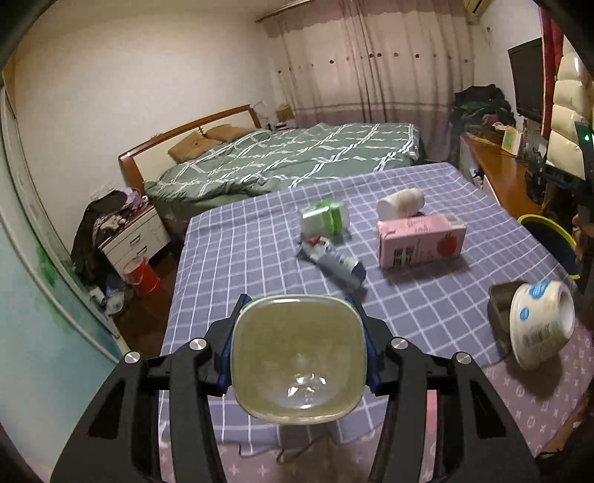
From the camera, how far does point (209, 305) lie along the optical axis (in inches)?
11.48

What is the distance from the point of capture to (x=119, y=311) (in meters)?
1.339

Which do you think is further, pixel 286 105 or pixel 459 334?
pixel 286 105

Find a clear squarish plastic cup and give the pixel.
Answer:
[297, 359]

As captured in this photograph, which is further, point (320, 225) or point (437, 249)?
point (320, 225)

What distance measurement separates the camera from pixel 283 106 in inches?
121.42

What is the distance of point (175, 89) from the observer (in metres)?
1.797

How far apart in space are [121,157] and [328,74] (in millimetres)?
2726

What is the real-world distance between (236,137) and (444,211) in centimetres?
236.8

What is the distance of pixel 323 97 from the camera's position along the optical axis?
2717 millimetres

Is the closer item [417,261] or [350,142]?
[417,261]

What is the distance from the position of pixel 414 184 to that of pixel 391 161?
651 millimetres

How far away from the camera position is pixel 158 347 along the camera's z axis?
110.6cm

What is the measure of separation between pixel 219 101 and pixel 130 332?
8.693ft

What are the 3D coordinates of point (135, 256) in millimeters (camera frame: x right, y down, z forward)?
(-1287, 95, 1521)

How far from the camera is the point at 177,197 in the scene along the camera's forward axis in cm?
142.7

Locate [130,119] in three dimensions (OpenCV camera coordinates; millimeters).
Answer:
(-1579, -1203, 1516)

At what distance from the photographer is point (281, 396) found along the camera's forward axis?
79mm
